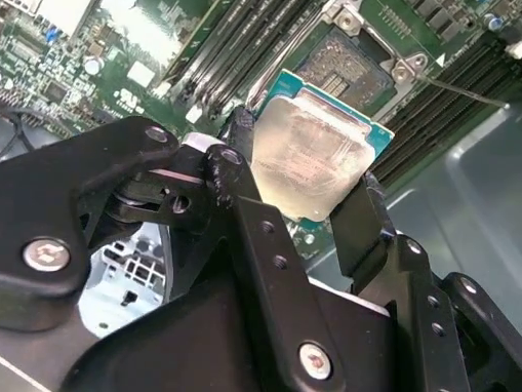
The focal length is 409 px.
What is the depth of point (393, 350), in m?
0.08
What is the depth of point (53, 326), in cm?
6.0
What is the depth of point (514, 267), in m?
0.20
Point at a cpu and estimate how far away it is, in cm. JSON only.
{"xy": [309, 148], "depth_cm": 14.0}
